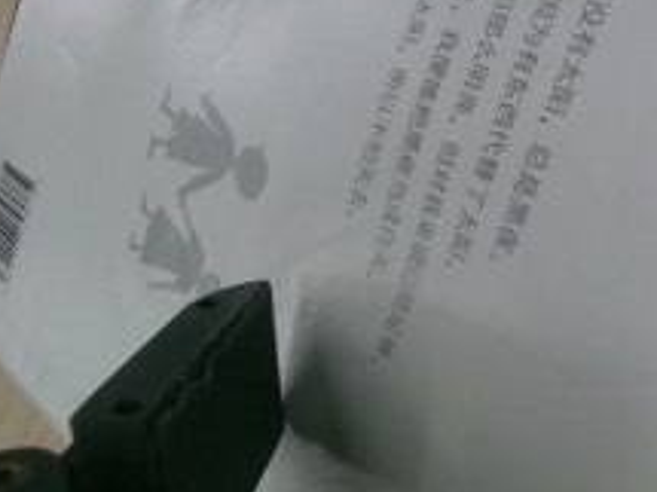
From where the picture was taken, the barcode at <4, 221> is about 17.0 centimetres away.
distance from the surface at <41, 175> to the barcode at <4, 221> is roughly 2.0 centimetres
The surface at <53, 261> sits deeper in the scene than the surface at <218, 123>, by 3.8 centimetres.
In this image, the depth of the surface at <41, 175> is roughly 15.8 centimetres.
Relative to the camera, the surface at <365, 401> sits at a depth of 8.8 centimetres.
